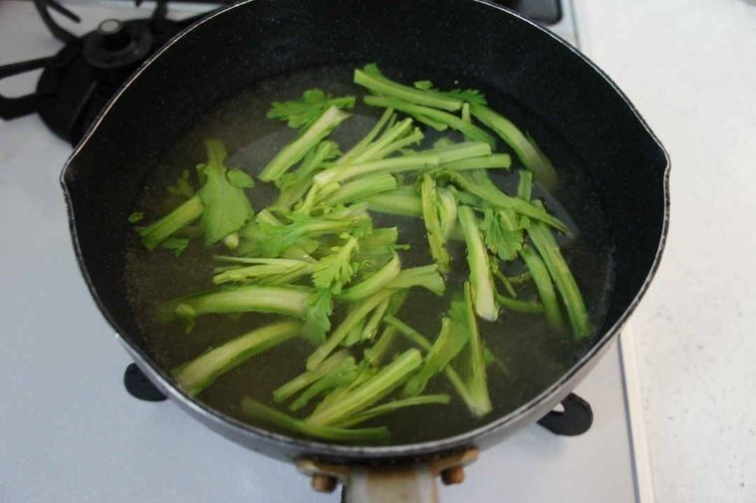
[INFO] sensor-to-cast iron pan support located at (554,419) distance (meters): 0.40
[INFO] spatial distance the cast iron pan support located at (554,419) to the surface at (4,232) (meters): 0.24
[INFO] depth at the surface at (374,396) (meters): 0.39
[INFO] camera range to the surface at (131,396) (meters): 0.42
